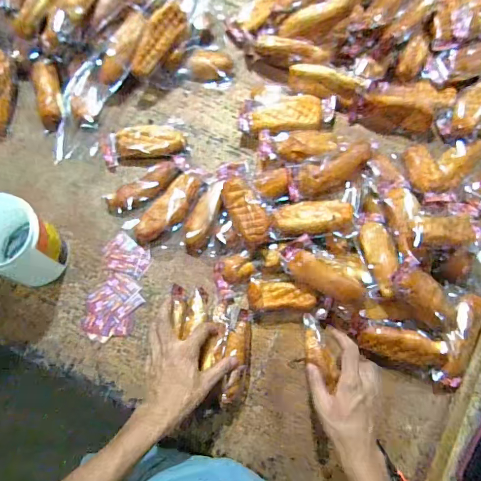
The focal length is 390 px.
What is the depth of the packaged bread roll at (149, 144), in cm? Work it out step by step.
Edges: (101, 150), (185, 137)
Real span ≈ 15.0 cm
Span in pixels = √((185 − 101)² + (150 − 137)²) = 85 px
Depth = focal length × real span / span in pixels = 390 × 15.0 / 85 = 68.8 cm
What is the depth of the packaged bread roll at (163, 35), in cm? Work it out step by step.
Edges: (183, 11), (130, 71)
Real span ≈ 13.9 cm
Span in pixels = √((183 − 130)² + (71 − 11)²) = 80 px
Depth = focal length × real span / span in pixels = 390 × 13.9 / 80 = 67.8 cm
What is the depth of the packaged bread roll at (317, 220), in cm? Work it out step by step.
Edges: (272, 221), (353, 214)
Real span ≈ 12.8 cm
Span in pixels = √((353 − 272)² + (221 − 214)²) = 81 px
Depth = focal length × real span / span in pixels = 390 × 12.8 / 81 = 61.6 cm
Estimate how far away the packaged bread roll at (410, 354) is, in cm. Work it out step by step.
Edges: (358, 331), (449, 363)
Real span ≈ 14.7 cm
Span in pixels = √((449 − 358)² + (363 − 331)²) = 96 px
Depth = focal length × real span / span in pixels = 390 × 14.7 / 96 = 59.7 cm
